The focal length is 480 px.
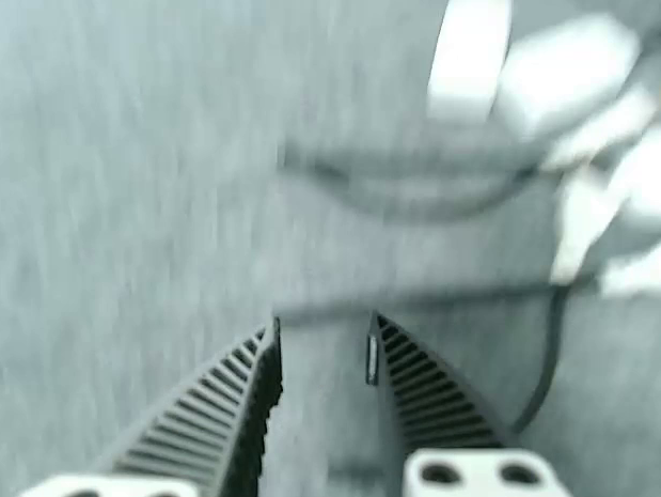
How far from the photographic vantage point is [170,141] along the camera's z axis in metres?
0.251

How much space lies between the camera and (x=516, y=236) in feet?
0.657

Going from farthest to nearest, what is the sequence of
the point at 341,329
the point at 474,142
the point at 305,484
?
the point at 474,142
the point at 341,329
the point at 305,484

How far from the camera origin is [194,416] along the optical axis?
0.089 m

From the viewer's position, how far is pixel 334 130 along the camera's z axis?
0.777 feet

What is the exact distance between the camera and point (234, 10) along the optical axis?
281 millimetres

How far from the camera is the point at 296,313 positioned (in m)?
0.202

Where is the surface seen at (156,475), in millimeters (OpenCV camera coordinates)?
(-27, 35, 76)

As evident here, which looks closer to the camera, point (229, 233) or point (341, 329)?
point (341, 329)

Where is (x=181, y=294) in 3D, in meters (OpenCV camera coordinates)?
(-0.066, 0.020, 0.215)

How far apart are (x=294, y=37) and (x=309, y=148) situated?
7.3 centimetres

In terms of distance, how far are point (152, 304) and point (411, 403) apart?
154 millimetres

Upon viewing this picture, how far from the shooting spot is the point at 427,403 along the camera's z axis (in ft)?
0.308

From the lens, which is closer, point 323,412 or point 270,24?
point 323,412

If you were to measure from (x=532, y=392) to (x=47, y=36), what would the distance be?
333 mm

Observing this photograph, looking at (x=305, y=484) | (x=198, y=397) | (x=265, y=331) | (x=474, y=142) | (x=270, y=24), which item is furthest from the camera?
(x=270, y=24)

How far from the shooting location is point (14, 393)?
0.208 meters

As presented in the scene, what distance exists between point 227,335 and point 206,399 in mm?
111

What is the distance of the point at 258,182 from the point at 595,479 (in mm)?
179

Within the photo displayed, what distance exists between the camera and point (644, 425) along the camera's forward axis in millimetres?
165

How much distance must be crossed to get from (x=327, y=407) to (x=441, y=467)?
0.374ft

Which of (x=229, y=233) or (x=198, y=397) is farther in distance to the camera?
(x=229, y=233)

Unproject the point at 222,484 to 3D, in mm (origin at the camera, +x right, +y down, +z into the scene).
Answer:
(-17, 37, 75)
